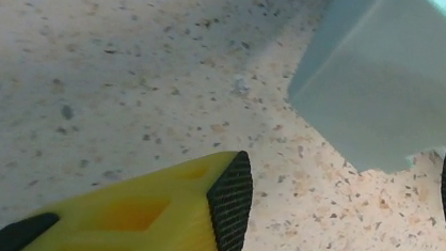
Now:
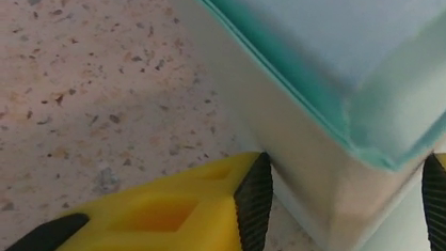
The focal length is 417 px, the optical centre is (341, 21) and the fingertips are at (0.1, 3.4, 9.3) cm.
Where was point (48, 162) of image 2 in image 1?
[201, 67]
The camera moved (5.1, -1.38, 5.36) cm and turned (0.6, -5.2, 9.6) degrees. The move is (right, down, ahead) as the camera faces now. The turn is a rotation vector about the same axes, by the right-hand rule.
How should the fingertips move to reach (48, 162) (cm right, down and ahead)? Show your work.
Match in image 1: (201, 67)
Lens distortion: small
With the camera's turn undone = (201, 67) rotated by (-0.6, 5.2, -9.6) degrees = (251, 89)
Shift in x = 251 − 48 = 203 px
Pixels from centre = 251 − 341 = -90 px
Depth = (focal length × move right − pixels from centre × move ahead) ÷ shift = (417 × 5.1 − (-90) × 5.36) ÷ 203 = (2126.7 − (-482.4)) ÷ 203 = 2609.1 ÷ 203 = 12.9 cm
Right of the camera = (x − centre x) × depth ÷ focal length = (48 − 341) × 12.9 ÷ 417 = -9.1 cm
Down from the camera = (y − centre y) × depth ÷ focal length = (162 − 21) × 12.9 ÷ 417 = 4.4 cm
From the fingertips = (right, down, depth) − fingertips = (-9.1, 4.4, 12.9) − (0.1, 3.4, 9.3) = (-9.2, 1.0, 3.6) cm
Between the fingers? no
